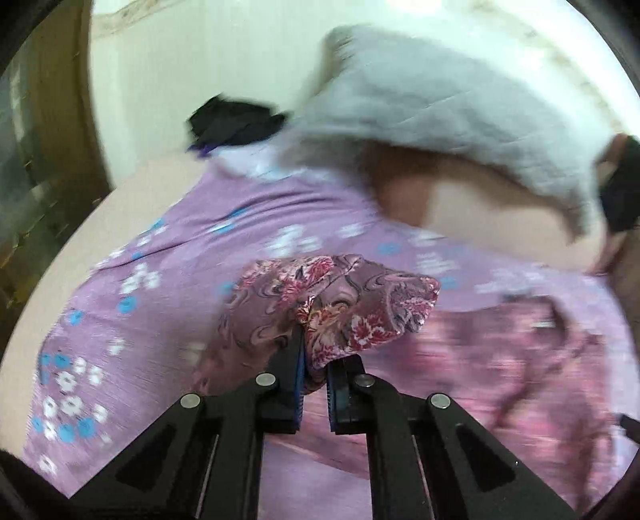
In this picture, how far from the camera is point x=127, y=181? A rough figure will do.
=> Approx. 16 inches.
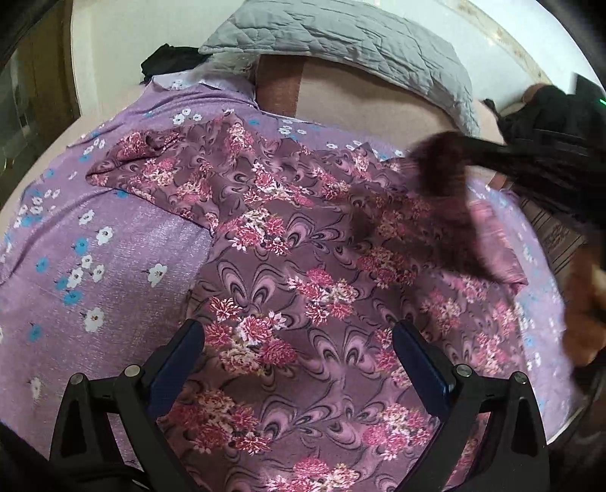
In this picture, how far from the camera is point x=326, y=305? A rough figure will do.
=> Approx. 7 inches.
